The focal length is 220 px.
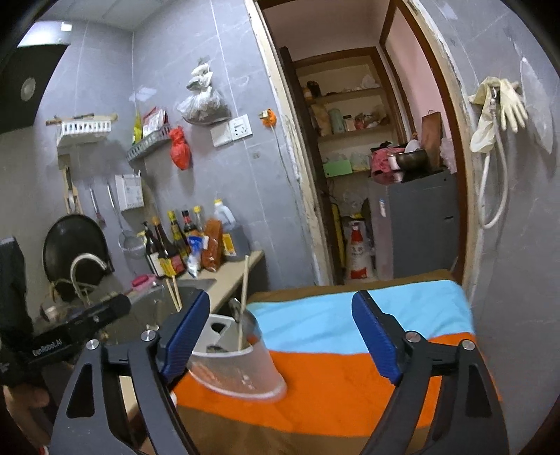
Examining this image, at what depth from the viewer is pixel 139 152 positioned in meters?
0.783

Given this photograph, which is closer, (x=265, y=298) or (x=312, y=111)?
(x=265, y=298)

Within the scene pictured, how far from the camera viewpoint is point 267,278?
0.936 m

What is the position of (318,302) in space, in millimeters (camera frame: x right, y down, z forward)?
(85, 143, 430)

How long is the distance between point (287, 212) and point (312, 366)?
23.57 inches

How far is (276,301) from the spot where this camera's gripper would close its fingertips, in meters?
0.373

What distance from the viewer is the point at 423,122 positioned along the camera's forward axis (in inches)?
42.76

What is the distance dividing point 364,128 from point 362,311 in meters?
2.033

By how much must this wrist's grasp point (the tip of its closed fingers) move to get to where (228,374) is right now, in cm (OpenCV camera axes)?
(-6.6, 14.6, 10.2)

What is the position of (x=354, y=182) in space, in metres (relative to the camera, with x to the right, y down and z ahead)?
(0.694, -0.465, 1.847)

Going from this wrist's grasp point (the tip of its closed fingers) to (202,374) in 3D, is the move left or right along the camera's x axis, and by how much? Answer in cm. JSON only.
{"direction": "left", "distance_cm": 11.3}

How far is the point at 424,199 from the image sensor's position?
3.128ft

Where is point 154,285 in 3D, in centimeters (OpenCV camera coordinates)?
(-52.8, 22.3, 79.5)

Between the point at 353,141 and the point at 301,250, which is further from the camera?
the point at 353,141

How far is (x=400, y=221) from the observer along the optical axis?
102.1 cm

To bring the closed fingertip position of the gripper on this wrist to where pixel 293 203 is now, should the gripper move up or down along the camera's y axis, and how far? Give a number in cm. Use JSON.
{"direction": "up", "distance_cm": 14.9}

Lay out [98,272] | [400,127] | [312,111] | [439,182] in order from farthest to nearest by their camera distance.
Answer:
[312,111] → [400,127] → [439,182] → [98,272]

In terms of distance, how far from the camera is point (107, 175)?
71.1cm

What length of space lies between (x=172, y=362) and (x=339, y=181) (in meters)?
1.971

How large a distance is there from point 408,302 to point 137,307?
2.894ft

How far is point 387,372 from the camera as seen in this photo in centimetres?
6.5

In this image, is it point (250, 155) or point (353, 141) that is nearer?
point (250, 155)

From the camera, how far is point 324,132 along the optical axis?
1.793 m

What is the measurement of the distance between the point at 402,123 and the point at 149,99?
1918 millimetres

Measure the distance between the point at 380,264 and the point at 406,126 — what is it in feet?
4.026

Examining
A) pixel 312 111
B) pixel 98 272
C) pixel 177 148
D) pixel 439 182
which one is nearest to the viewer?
pixel 98 272

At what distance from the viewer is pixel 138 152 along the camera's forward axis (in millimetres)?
785
